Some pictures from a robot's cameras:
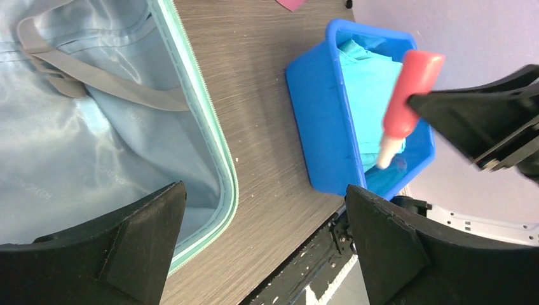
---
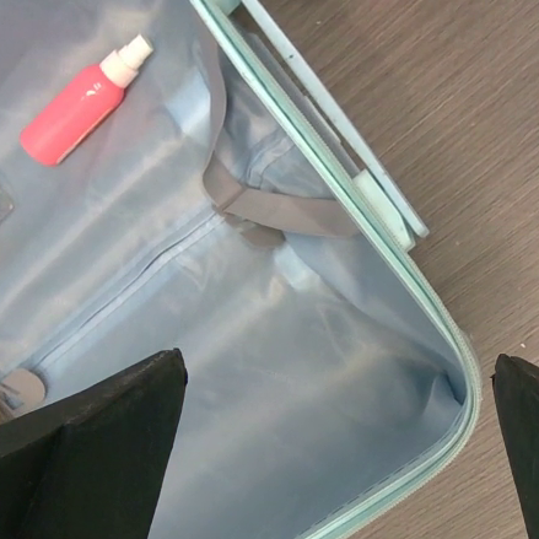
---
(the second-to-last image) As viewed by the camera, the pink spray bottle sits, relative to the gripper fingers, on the right.
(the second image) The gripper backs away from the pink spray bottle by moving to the right.
